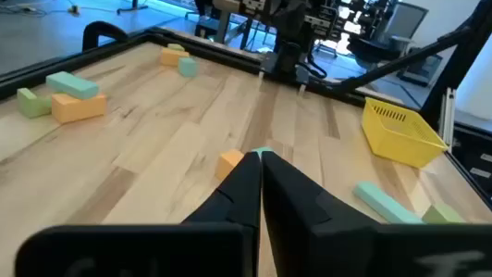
For this image, determine the depth of the green block at (32, 105). Report lengths in cm. No need to be exact. Digits only.
38
In the left-right direction, how far is the green block at (32, 105) from the fingers, in cm? No need to be exact. Digits only. Count right as positive.
-26
